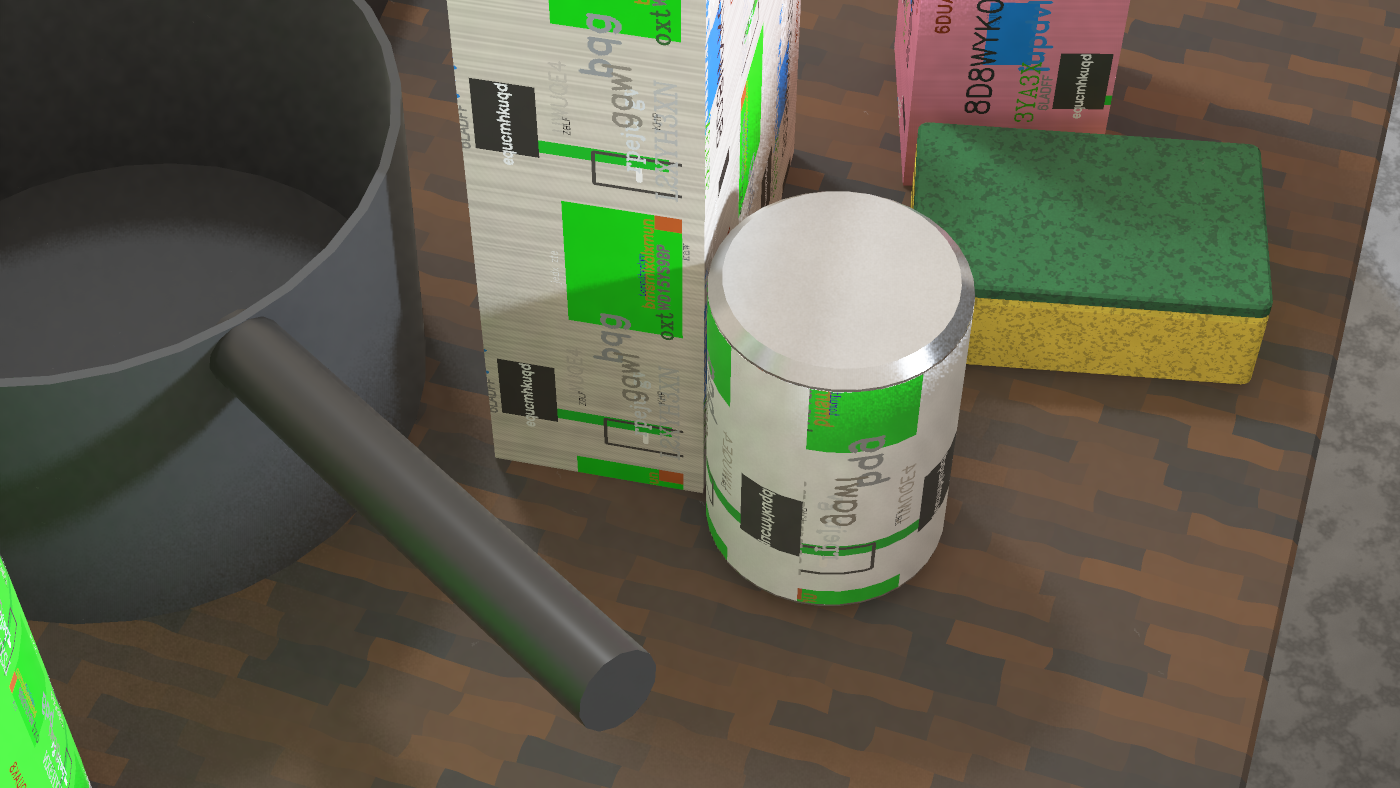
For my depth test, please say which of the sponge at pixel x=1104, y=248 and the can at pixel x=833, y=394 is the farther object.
It would be the sponge.
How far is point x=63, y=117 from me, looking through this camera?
Depth: 31.4 inches.
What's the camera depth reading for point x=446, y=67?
33.8 inches or so.
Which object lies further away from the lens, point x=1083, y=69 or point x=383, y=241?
Point x=1083, y=69, I'd say.
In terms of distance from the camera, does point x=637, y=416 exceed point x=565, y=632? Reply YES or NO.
YES
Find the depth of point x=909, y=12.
Point x=909, y=12 sits about 31.4 inches away.
